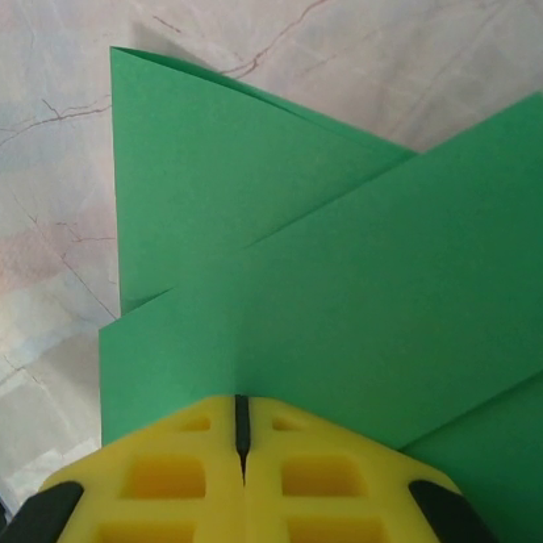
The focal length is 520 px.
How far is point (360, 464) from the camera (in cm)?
6.6
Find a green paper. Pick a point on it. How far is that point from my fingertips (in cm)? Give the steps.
Where the fingertips would meet: pixel (245, 425), depth ≈ 9.3 cm
Green paper: pixel (477, 262), depth ≈ 5.4 cm
Ahead = object depth - fingertip depth = 5.4 - 9.3 = -3.9 cm
Right of the fingertips ≈ 2.4 cm
Down from the fingertips ≈ -3.2 cm
Total distance = sqrt(ahead^2 + right^2 + down^2) = sqrt((-3.9)^2 + 2.4^2 + (-3.2)^2) = 5.6 cm
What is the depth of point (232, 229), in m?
0.079
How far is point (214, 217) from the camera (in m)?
0.081
